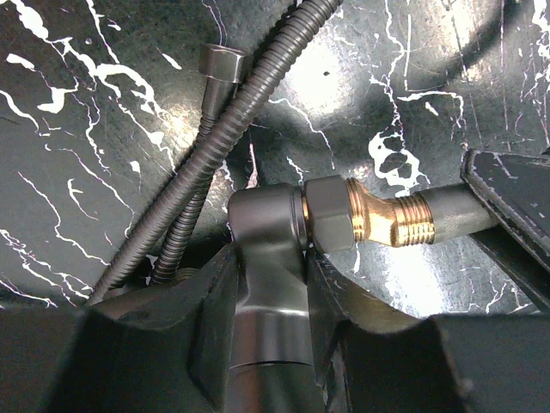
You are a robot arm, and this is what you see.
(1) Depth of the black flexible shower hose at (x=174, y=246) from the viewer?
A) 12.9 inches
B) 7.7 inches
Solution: B) 7.7 inches
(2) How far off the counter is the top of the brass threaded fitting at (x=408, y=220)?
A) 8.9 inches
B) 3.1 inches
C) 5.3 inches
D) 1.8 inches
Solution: B) 3.1 inches
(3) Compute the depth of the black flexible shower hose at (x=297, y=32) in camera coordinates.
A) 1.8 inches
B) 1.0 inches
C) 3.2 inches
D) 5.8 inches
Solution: D) 5.8 inches
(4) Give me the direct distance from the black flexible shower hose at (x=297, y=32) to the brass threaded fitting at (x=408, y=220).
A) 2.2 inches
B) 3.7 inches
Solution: B) 3.7 inches
